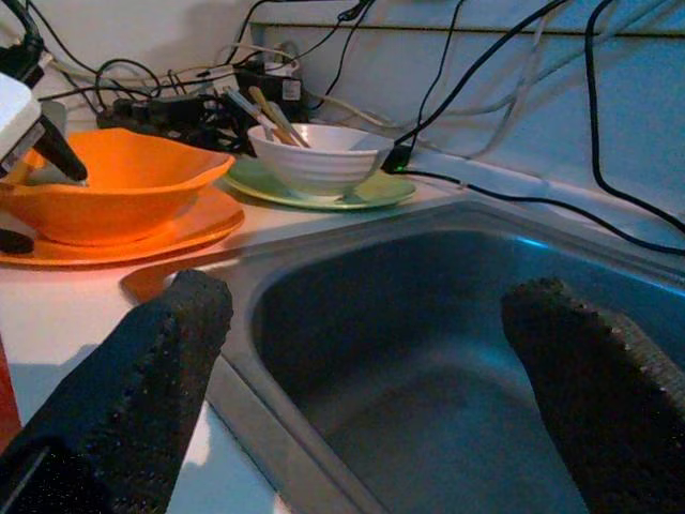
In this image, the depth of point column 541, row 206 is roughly 51.1cm.
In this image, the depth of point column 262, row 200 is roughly 45.7cm.
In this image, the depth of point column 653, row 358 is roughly 6.6cm.
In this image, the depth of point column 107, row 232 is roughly 29.5cm.
